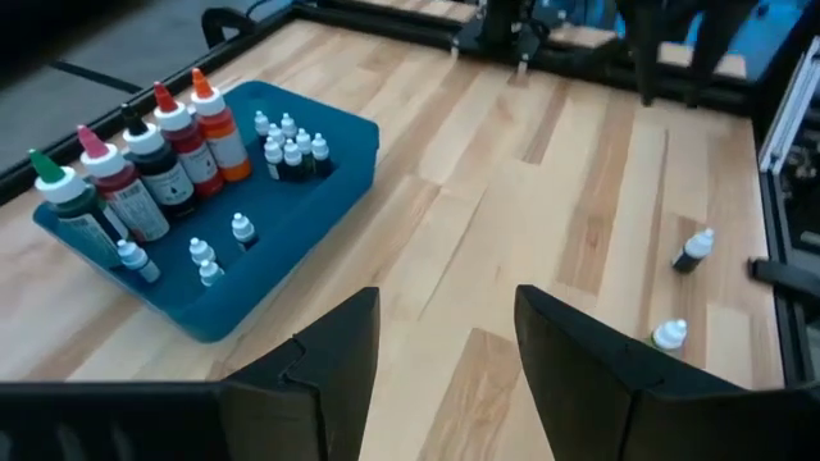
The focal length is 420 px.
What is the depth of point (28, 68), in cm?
241.3
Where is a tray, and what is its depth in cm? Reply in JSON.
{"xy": [295, 211], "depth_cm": 34.8}
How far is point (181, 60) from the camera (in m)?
2.493
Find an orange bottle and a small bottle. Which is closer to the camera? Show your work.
Orange bottle: pixel (214, 117), depth: about 39.9 cm
Small bottle: pixel (135, 258), depth: about 34.3 cm
Comparison: 34.3 < 39.9
Closer: small bottle
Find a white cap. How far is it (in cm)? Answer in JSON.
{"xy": [670, 333], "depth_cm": 30.2}
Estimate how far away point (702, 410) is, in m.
0.045
